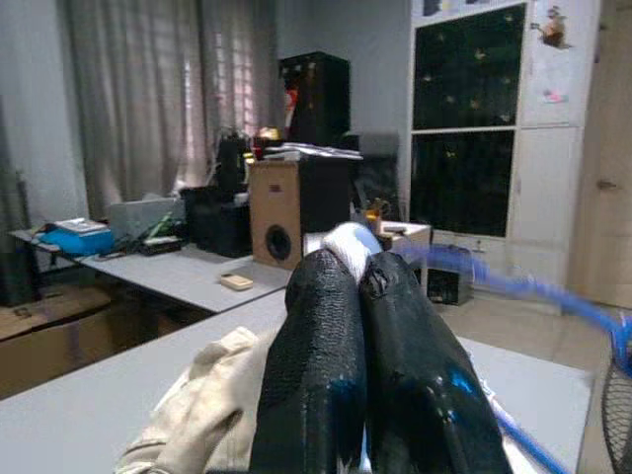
I need to know which is nearer the camera, the point at (190, 330) or the point at (328, 296). Answer in a sentence. -> The point at (328, 296) sits closer.
Where along the depth axis is the point at (338, 268), counting from the camera? Answer in a sentence. -> That's 0.084 m.
Please give distance of the point at (606, 423) from the point at (294, 180). Tell me briefly. -> Roughly 0.879 m.
